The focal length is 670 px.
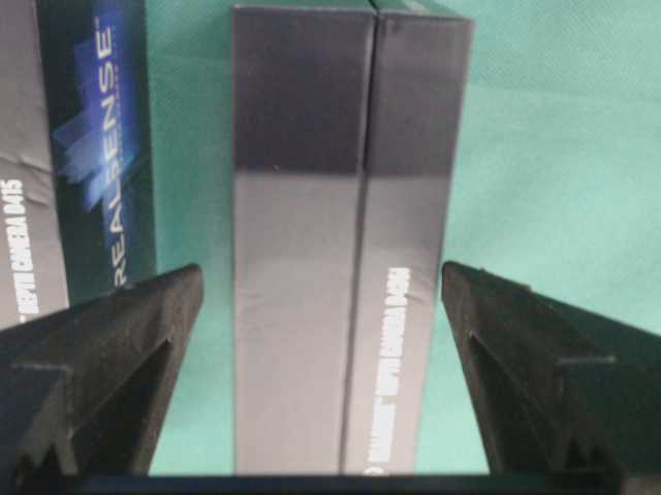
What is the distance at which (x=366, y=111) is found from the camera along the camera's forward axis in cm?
14.7

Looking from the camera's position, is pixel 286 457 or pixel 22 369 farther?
pixel 286 457

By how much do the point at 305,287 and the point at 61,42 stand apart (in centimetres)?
8.2

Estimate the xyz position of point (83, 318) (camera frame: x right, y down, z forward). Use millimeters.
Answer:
(-39, 10, 107)

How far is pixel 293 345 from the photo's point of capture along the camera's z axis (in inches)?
6.87

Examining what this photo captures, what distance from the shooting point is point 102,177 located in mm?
194

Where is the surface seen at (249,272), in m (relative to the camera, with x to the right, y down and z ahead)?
(-0.019, 0.004, 0.166)

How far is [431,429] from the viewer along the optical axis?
0.296 meters

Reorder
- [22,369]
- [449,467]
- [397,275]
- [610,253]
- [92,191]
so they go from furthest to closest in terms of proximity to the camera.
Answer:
1. [449,467]
2. [610,253]
3. [92,191]
4. [397,275]
5. [22,369]

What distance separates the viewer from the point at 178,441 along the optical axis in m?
0.303

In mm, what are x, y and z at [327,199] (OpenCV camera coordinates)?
(0, -13, 156)

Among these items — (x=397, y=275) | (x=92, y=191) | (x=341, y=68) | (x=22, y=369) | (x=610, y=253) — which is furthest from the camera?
(x=610, y=253)

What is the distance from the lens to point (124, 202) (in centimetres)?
21.7

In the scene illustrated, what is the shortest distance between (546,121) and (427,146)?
0.108m

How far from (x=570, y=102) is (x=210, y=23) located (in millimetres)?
128

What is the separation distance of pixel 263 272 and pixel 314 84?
48 mm

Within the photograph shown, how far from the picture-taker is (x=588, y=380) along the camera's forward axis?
0.086 metres

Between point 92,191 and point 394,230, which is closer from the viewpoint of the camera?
point 394,230

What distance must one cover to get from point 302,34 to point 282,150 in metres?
0.026

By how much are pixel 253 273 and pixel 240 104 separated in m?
0.042

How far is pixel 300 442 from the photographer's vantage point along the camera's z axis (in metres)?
0.188

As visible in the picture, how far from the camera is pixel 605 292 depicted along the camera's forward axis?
0.266 metres

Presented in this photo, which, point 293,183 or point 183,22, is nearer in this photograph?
point 293,183
